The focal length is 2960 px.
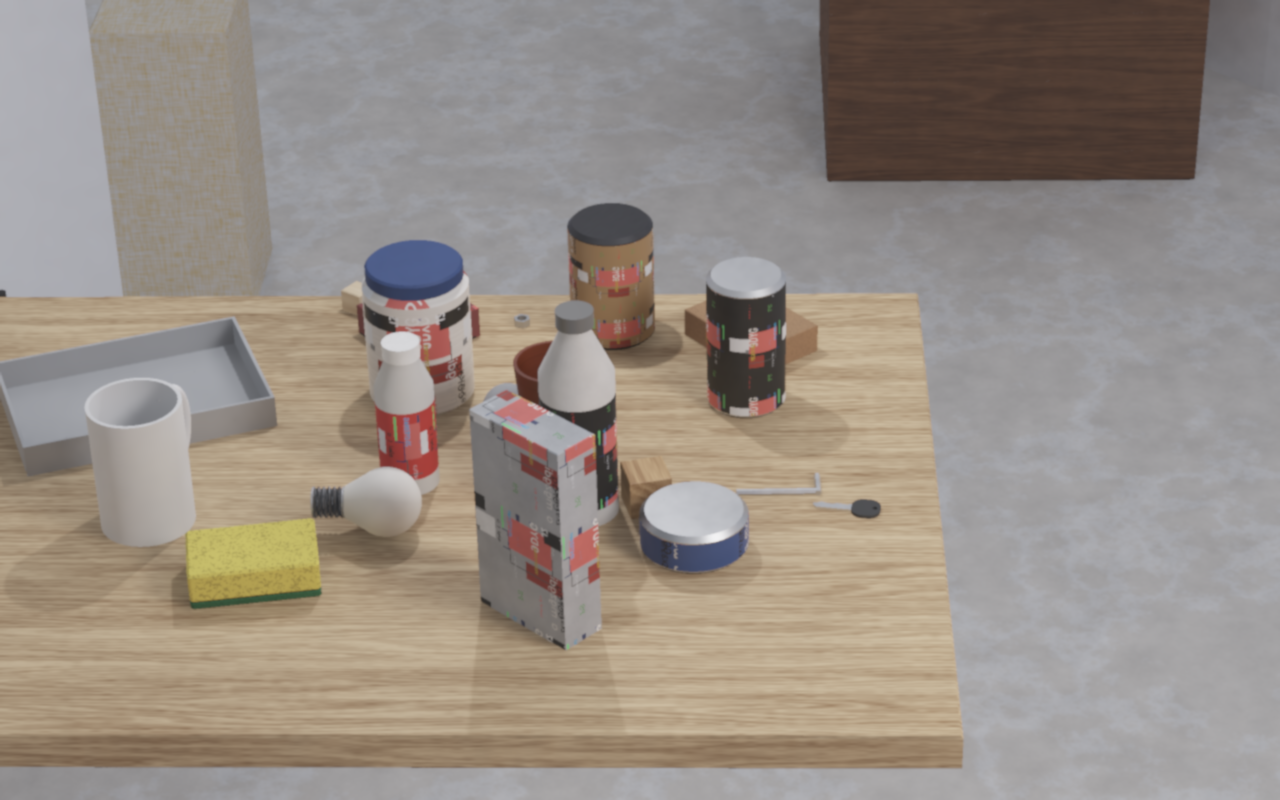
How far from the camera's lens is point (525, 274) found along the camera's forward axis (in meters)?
4.623

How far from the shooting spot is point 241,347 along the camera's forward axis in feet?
8.399

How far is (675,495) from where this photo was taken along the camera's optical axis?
231.2cm

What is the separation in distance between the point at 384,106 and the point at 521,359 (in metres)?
2.825

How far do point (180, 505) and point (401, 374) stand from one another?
0.663 ft

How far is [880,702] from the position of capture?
2.139 metres

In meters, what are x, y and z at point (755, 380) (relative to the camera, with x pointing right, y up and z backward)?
(0.096, 0.016, -2.449)

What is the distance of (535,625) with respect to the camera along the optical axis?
7.268ft

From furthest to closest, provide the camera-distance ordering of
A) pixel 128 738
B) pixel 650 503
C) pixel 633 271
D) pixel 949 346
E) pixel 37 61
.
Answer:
pixel 949 346
pixel 37 61
pixel 633 271
pixel 650 503
pixel 128 738

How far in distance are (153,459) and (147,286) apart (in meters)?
2.262

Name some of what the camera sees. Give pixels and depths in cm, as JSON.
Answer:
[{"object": "cube", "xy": [642, 481], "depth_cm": 233.2}, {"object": "can", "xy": [614, 271], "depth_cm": 252.7}]

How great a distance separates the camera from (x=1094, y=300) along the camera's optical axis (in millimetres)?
4516

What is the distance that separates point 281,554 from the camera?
2.262 meters

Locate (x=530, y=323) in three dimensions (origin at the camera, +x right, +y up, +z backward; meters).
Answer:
(-0.097, 0.068, -2.616)

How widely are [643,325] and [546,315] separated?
0.344ft

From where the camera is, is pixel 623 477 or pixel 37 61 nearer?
pixel 623 477

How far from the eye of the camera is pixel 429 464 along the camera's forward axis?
2.376 m
